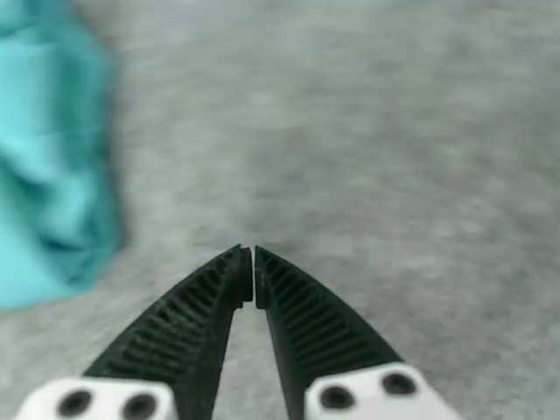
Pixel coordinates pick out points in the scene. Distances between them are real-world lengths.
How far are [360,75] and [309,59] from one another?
0.052 feet

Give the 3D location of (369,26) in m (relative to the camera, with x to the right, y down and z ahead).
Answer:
(0.026, -0.049, 0.111)

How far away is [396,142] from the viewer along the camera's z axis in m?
0.12

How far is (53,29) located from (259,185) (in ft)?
0.23

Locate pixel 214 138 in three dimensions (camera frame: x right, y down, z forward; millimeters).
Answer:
(-18, -20, 119)

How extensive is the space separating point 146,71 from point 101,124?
0.82 inches

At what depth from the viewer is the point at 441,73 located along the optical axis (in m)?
0.12

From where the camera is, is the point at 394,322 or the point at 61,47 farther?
the point at 394,322

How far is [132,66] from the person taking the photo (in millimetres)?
113

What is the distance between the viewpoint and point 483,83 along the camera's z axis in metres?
0.12

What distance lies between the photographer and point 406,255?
0.13m

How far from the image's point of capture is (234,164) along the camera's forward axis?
122 millimetres

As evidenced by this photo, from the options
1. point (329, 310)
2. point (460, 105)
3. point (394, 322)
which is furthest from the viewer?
point (394, 322)

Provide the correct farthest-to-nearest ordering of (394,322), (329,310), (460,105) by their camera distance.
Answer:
1. (394,322)
2. (460,105)
3. (329,310)

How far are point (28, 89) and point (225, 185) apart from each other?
59mm

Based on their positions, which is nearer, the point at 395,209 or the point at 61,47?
the point at 61,47

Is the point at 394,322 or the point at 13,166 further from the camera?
the point at 394,322

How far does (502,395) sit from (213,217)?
0.13 m

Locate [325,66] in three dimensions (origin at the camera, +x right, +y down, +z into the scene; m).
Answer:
(0.015, -0.039, 0.114)

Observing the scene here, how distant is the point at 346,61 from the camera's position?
114 mm

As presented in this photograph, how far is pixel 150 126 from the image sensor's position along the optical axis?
0.386ft

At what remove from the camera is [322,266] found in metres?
0.13
